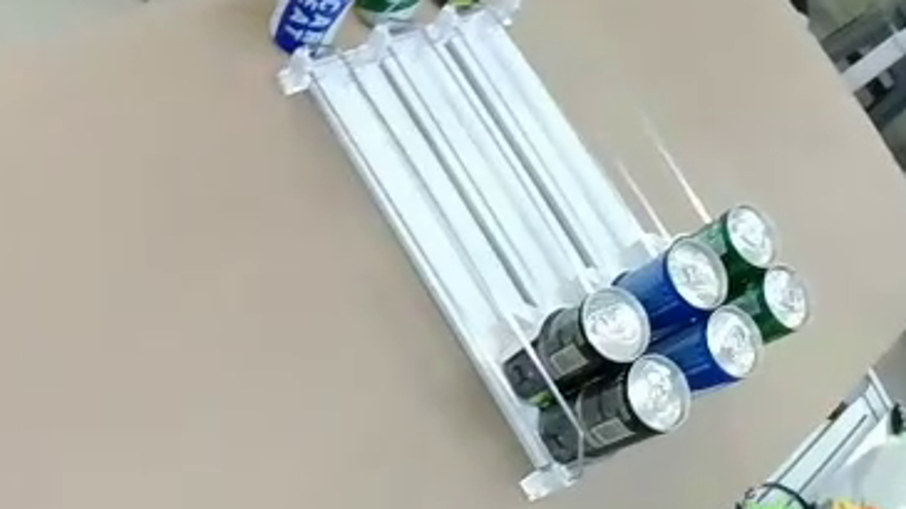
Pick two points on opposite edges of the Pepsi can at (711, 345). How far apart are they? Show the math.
Physical span: about 4.8 cm
Edge pixels: (698, 324), (734, 383)
Span in the image = sqrt((734 - 698)^2 + (383 - 324)^2) = 69 px
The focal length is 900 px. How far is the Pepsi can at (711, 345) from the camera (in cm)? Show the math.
Distance from the camera = focal length * physical span / span in the image = 900 * 4.8 / 69 = 62.6 cm
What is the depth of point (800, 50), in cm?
102.1
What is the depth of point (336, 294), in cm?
64.2
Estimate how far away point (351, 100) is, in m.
0.701
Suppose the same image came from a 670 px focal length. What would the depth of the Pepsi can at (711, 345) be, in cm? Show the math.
Distance from the camera = focal length * physical span / span in the image = 670 * 4.8 / 69 = 46.6 cm
